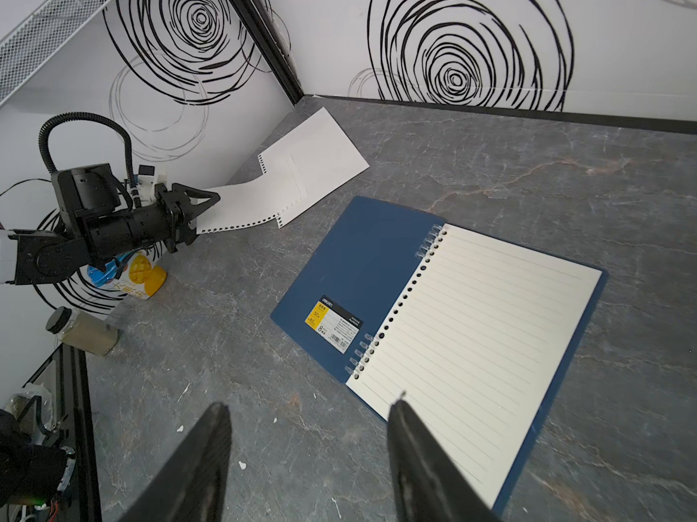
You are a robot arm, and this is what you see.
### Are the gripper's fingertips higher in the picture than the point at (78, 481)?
Yes.

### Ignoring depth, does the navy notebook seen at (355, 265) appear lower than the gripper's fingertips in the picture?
No.

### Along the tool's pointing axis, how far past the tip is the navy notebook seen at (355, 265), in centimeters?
29.5 centimeters in the pointing direction.

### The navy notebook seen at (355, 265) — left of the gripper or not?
no

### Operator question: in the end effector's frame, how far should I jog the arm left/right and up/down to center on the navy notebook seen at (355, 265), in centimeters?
It's 5.8 centimeters to the right and 13.6 centimeters down.

